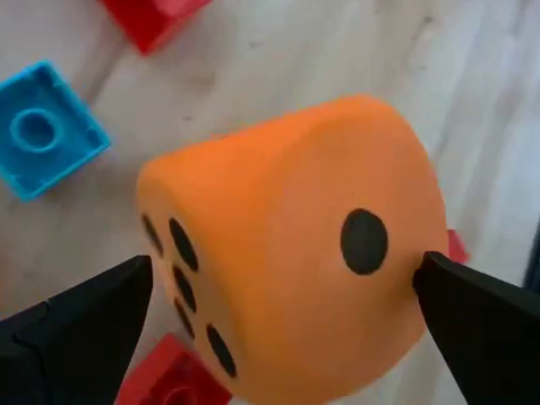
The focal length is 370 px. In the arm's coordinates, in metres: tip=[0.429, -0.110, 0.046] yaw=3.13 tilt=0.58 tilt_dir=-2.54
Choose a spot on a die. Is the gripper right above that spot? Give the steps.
Die: pixel (293, 210)
Spot straight below the gripper: (284, 268)
Error right in the picture ≈ -0.011 m (measured parallel to the ground, though from here the point appears right of the landing spot)
Error up in the picture ≈ 0.018 m
Picture right, in the arm's axes = (cos(yaw), sin(yaw)) = (cos(3.13), sin(3.13)) = (-1.000, 0.012)
Picture up, in the arm's axes = (-sin(yaw), cos(yaw)) = (-0.012, -1.000)
Move = error right × picture right + error up × picture up = -0.011 × (-1.000, 0.012) + 0.018 × (-0.012, -1.000) = (0.011, -0.018) m
New position = tip + move = (0.429, -0.110) + (0.011, -0.018) = (0.440, -0.128) m
Distance to move = √(0.011² + (-0.018)²) = 0.021 m
Lined up (within 0.02 m)? 0.021 ≥ 0.02, so no
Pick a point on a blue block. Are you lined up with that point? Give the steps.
Blue block: pixel (26, 122)
Spot straight below the gripper: (284, 268)
Error right in the picture ≈ -0.068 m
Error up in the picture ≈ 0.044 m
Picture right, in the arm's axes = (cos(yaw), sin(yaw)) = (cos(3.13), sin(3.13)) = (-1.000, 0.012)
Picture up, in the arm's axes = (-sin(yaw), cos(yaw)) = (-0.012, -1.000)
Move = error right × picture right + error up × picture up = -0.068 × (-1.000, 0.012) + 0.044 × (-0.012, -1.000) = (0.067, -0.045) m
New position = tip + move = (0.429, -0.110) + (0.067, -0.045) = (0.496, -0.155) m
Distance to move = √(0.067² + (-0.045)²) = 0.081 m
Lined up (within 0.02 m)? 0.081 ≥ 0.02, so no
